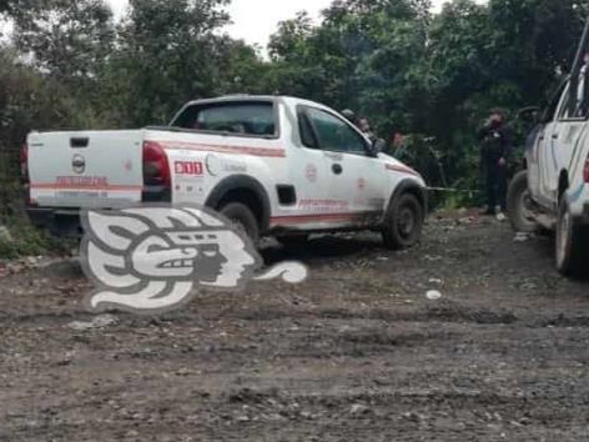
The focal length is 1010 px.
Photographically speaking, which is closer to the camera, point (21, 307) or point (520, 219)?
point (21, 307)

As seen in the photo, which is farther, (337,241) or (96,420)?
(337,241)

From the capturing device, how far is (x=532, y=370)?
557cm

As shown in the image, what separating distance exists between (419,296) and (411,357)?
216 cm

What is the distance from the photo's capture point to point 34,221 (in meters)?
9.32

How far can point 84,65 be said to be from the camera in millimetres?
19042

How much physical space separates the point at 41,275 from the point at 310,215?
2726 mm

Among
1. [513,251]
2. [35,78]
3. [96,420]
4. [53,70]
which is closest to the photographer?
[96,420]

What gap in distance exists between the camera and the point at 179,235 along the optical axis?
8.81 metres

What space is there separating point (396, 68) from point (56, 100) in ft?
26.0

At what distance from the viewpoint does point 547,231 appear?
445 inches

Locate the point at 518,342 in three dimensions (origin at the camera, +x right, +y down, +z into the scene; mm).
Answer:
(1386, 753, 6266)

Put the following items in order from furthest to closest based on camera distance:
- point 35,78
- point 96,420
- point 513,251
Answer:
1. point 35,78
2. point 513,251
3. point 96,420

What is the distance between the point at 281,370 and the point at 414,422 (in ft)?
3.75

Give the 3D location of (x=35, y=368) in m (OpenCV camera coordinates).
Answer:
(-1.43, 0.81, 5.61)

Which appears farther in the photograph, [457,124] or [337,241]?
[457,124]

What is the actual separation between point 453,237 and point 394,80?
8119 mm

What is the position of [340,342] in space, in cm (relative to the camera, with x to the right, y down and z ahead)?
(28, 75, 623)

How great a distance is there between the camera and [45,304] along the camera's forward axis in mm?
7541

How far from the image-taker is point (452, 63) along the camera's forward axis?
18162 mm

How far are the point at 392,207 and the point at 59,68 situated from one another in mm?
9295

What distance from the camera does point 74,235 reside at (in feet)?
29.9

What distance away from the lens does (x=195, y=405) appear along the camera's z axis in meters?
4.86
